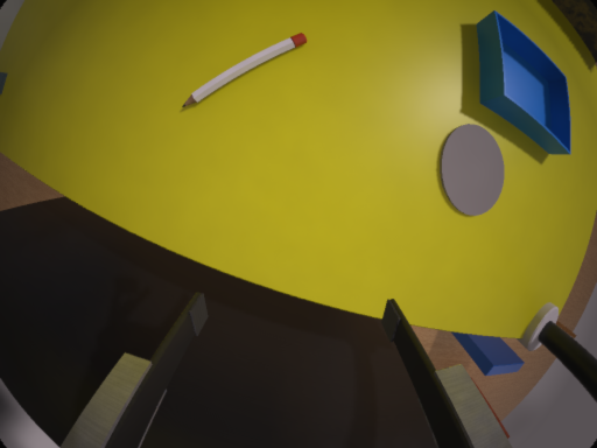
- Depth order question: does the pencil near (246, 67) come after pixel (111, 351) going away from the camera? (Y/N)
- N
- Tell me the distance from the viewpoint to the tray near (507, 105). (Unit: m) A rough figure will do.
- 0.13m
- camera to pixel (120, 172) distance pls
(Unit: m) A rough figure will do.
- 0.18m
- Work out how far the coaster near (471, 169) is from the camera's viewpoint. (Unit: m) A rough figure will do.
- 0.16m
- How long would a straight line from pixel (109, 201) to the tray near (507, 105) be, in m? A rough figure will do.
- 0.41m
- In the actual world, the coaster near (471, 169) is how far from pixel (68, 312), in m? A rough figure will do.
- 0.78m
